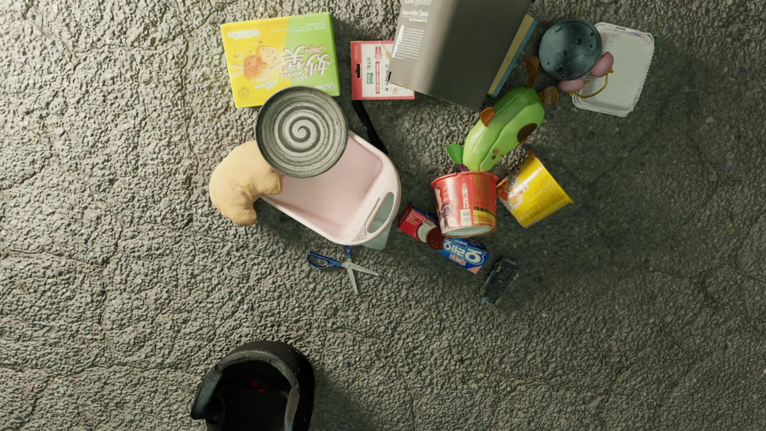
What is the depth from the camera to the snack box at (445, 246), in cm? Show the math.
Edges: (401, 213), (484, 263)
True size parallel to the image plane ~ 21.1 cm
Size in the image = sqrt((484 - 401)**2 + (263 - 213)**2) = 97 px
Focal length ~ 550 px
Distance from the camera = focal length * true size / size in the image = 550 * 21.1 / 97 = 119.6 cm
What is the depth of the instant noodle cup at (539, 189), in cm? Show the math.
Edges: (527, 152), (570, 203)
True size parallel to the image plane ~ 13.8 cm
Size in the image = sqrt((570 - 527)**2 + (203 - 152)**2) = 67 px
Distance from the camera = focal length * true size / size in the image = 550 * 13.8 / 67 = 113.3 cm
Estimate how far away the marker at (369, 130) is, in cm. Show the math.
Edges: (356, 100), (384, 153)
True size parallel to the image plane ~ 12.5 cm
Size in the image = sqrt((384 - 356)**2 + (153 - 100)**2) = 60 px
Distance from the camera = focal length * true size / size in the image = 550 * 12.5 / 60 = 114.6 cm
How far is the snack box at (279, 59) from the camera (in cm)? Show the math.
Edges: (226, 65), (335, 52)
True size parallel to the image plane ~ 21.3 cm
Size in the image = sqrt((335 - 226)**2 + (65 - 52)**2) = 110 px
Distance from the camera = focal length * true size / size in the image = 550 * 21.3 / 110 = 106.5 cm
